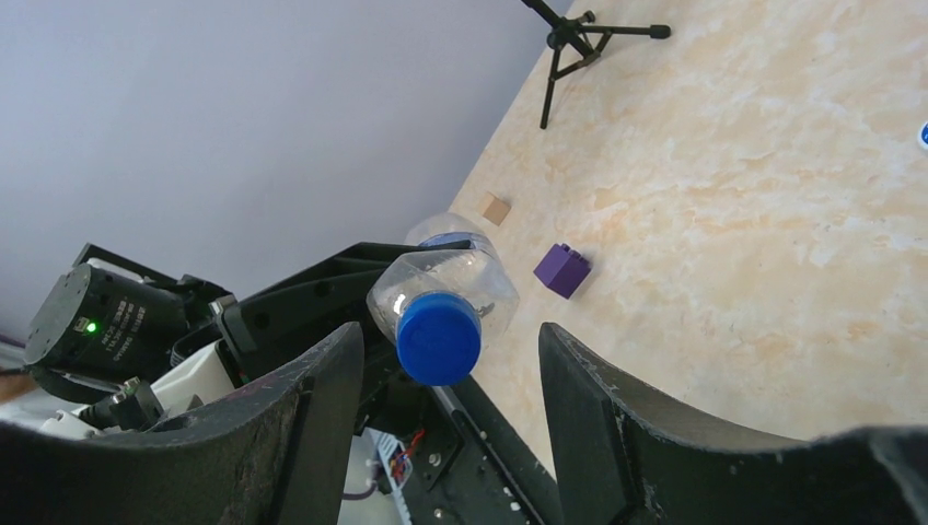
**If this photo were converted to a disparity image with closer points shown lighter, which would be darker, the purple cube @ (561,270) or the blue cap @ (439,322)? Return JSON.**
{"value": "the purple cube"}

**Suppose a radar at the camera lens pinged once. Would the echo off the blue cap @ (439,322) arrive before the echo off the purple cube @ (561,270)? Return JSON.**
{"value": "yes"}

